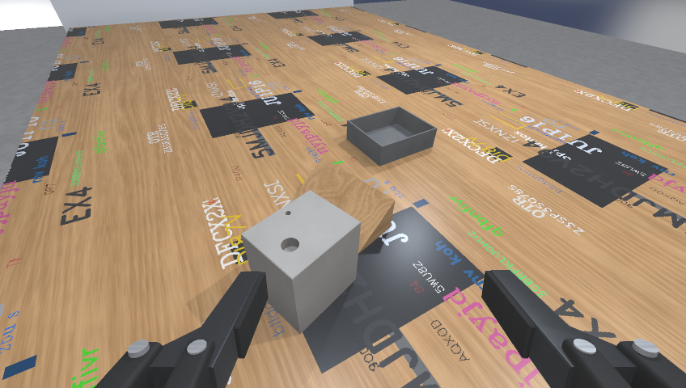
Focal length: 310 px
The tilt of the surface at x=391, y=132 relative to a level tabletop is 0 degrees.
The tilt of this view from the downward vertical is 49 degrees.
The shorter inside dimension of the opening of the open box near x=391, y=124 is 2.9 inches.
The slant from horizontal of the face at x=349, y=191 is 37 degrees.
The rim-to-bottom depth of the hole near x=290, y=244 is 0.3 inches.
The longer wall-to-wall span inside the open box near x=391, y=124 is 3.5 inches.
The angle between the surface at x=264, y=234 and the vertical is 90 degrees.
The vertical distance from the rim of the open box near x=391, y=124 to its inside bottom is 1.0 inches.
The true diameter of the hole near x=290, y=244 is 0.5 inches.
